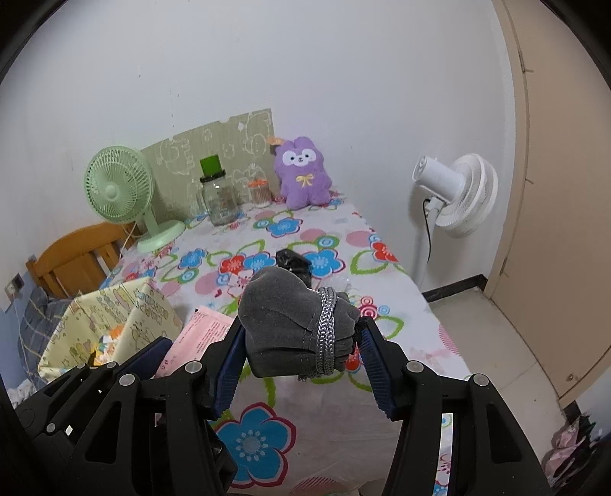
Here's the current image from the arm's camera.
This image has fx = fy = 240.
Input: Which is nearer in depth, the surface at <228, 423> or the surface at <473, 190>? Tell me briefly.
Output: The surface at <228, 423>, I think.
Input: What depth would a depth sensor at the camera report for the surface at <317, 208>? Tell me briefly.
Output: About 598 mm from the camera.
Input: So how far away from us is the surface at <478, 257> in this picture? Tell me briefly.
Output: About 1031 mm.
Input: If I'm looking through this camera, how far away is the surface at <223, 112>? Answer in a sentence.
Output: It's 568 mm away.
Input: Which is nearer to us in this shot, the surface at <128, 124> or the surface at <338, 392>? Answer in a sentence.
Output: The closer one is the surface at <338, 392>.
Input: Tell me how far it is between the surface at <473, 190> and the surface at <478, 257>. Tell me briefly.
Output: Roughly 728 mm in a straight line.
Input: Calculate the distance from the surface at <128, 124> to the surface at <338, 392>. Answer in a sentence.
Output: It's about 891 mm.
